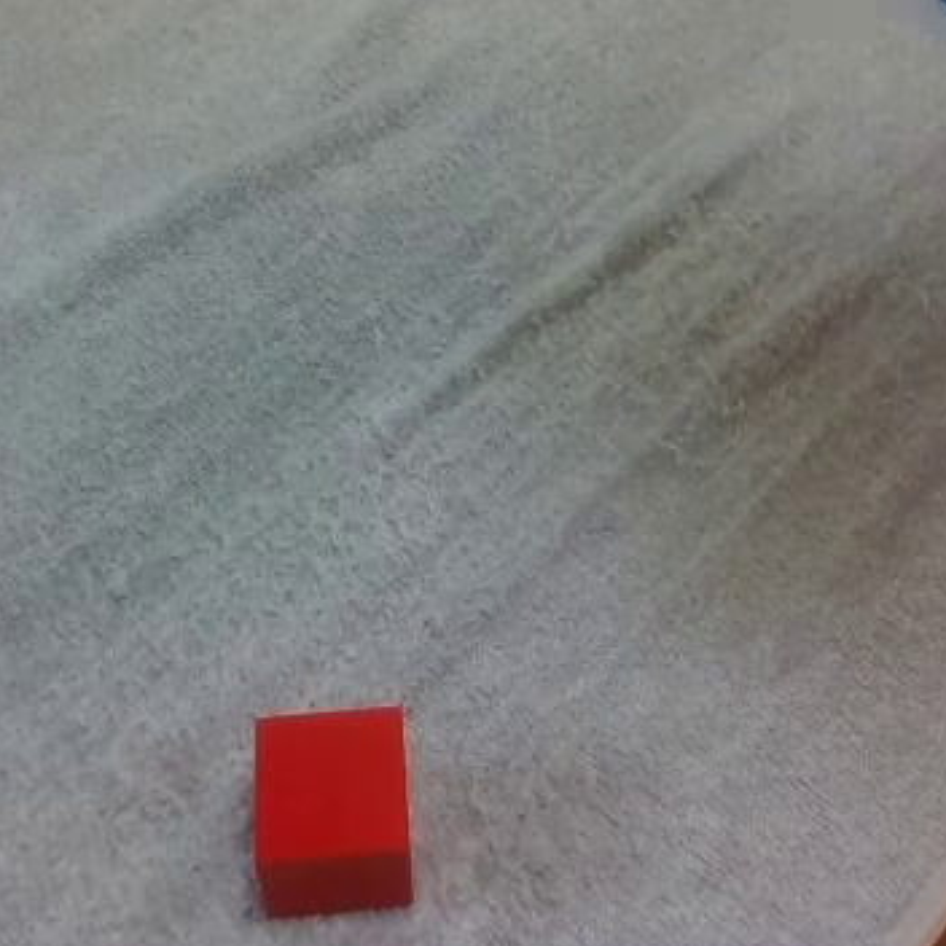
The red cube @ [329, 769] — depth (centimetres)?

41.6

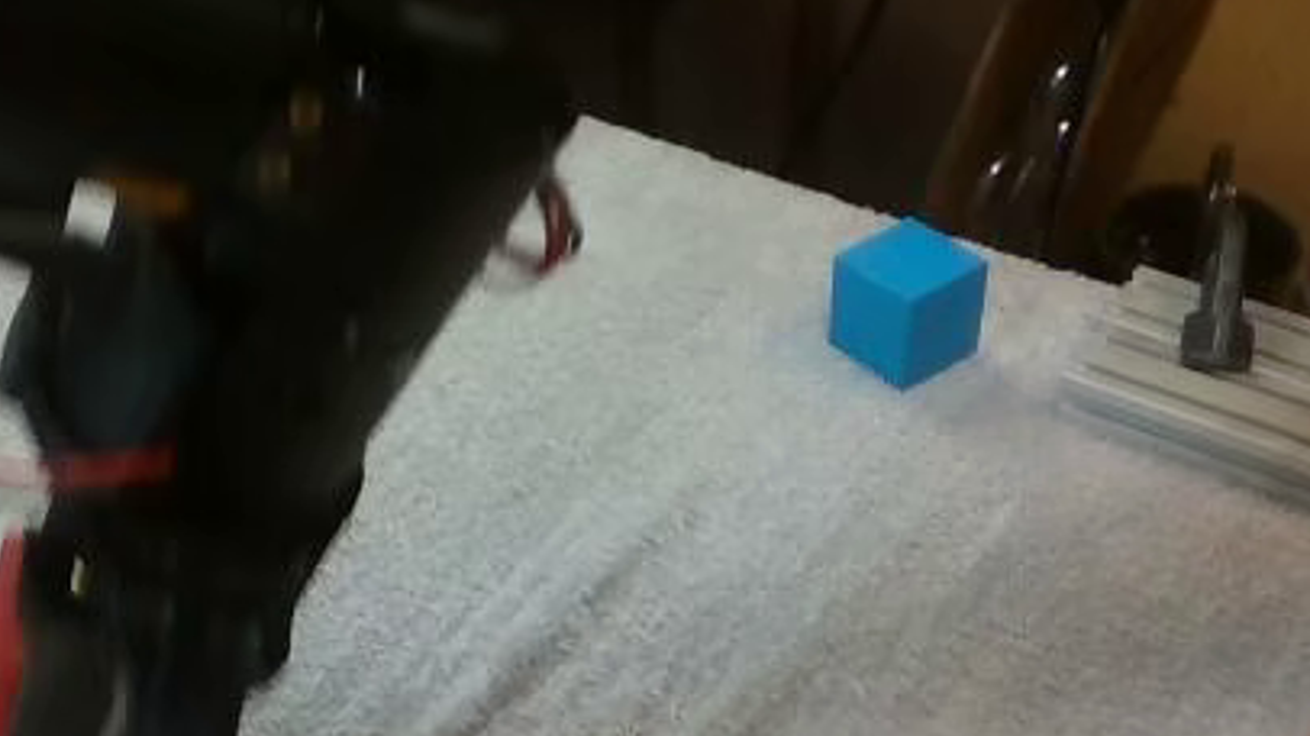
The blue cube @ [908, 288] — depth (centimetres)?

69.0

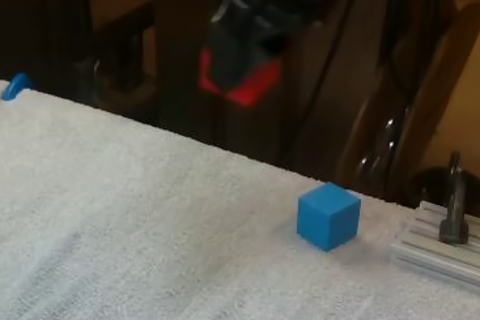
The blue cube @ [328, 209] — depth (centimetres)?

69.9

